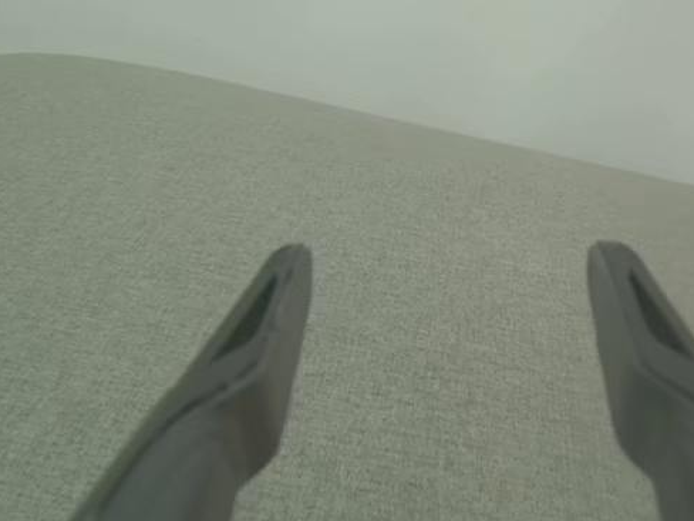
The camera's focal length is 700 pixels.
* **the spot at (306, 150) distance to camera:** 40.1 cm
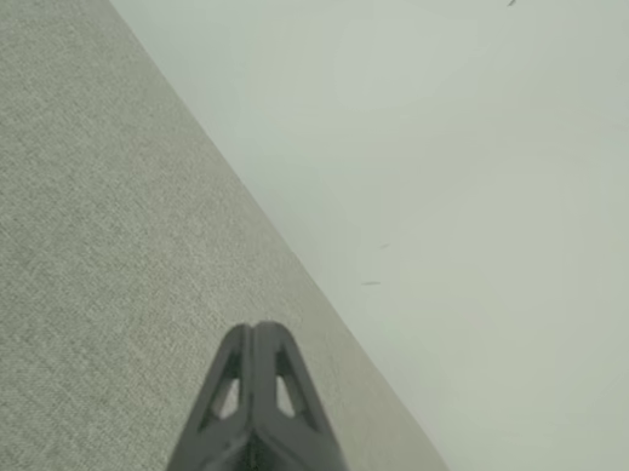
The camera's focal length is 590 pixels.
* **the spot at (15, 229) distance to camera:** 21.7 cm
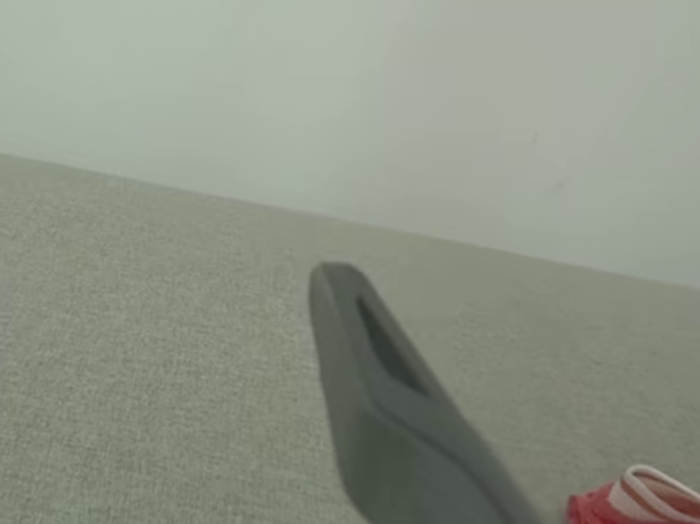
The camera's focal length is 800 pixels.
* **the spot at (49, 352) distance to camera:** 28.6 cm
